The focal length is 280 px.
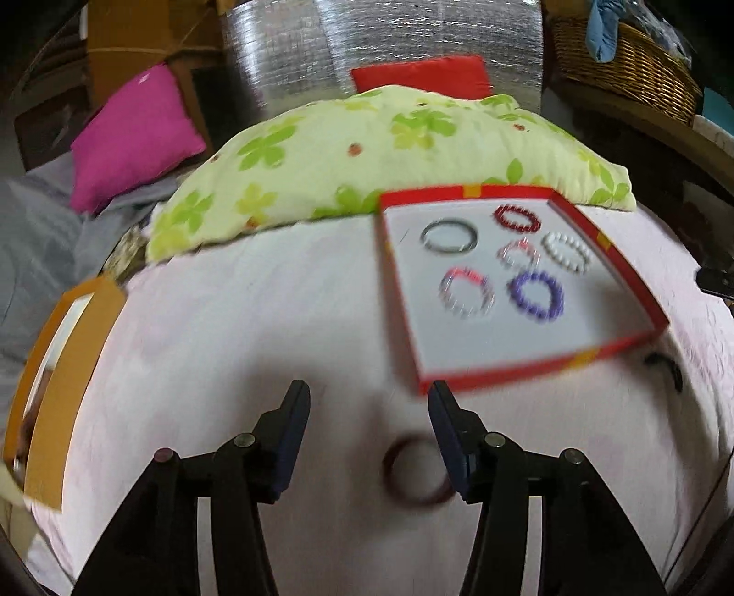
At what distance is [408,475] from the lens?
153mm

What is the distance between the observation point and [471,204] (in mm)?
341

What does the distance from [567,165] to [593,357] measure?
0.330 metres

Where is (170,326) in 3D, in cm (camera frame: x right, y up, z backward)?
(-22.6, -1.3, -26.9)

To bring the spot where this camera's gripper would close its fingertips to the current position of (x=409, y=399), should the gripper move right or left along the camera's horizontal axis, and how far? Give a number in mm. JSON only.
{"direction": "right", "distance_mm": 30}

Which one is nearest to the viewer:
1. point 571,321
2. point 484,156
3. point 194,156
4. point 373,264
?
point 571,321

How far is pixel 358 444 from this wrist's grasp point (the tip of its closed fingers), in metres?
0.065

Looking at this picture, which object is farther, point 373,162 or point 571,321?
point 373,162

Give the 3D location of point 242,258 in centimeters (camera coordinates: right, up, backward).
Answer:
(-16.0, 7.3, -33.6)

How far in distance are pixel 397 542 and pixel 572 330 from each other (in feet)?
0.701

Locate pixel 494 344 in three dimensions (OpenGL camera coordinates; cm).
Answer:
(9.9, -2.3, -20.2)

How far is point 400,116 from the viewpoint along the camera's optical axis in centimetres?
33.8

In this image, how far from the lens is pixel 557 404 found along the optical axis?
0.537ft

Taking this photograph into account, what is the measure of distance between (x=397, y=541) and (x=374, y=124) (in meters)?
0.451

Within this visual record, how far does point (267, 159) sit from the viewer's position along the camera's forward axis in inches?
13.11

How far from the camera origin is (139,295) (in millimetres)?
332

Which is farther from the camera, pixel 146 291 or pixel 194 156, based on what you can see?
pixel 194 156

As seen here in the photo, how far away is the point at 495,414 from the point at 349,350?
0.121 metres

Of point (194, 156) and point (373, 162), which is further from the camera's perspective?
point (194, 156)

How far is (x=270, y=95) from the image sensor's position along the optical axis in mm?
675

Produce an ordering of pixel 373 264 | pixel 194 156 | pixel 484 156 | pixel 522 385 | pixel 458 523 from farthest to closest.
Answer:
1. pixel 194 156
2. pixel 484 156
3. pixel 373 264
4. pixel 522 385
5. pixel 458 523

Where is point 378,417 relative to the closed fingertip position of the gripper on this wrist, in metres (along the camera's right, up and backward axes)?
(0.008, -0.035, -0.052)

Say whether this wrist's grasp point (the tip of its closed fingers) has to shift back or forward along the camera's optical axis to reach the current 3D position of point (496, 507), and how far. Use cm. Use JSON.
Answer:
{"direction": "back", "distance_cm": 8.0}

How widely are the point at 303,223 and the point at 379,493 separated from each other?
0.342 meters

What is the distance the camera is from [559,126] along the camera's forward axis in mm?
669

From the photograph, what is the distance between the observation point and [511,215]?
314mm

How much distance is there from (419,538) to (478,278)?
218mm
